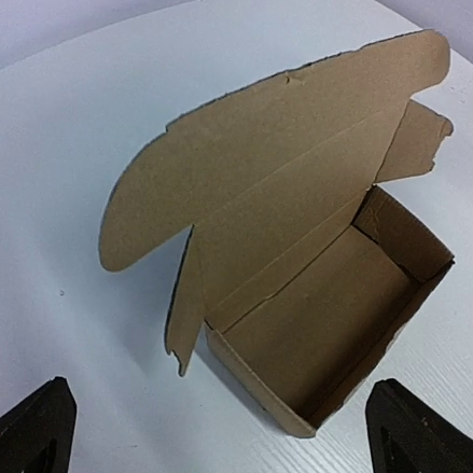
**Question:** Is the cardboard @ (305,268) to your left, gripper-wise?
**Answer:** No

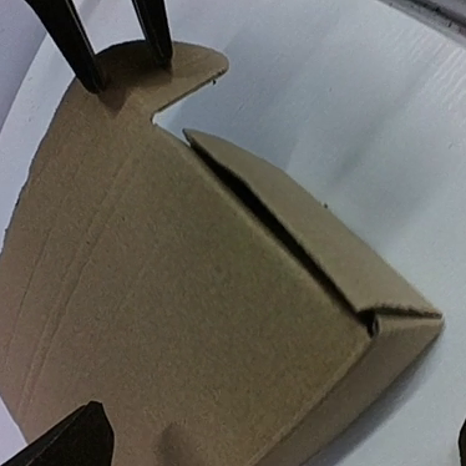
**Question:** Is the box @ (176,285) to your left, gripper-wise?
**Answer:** Yes

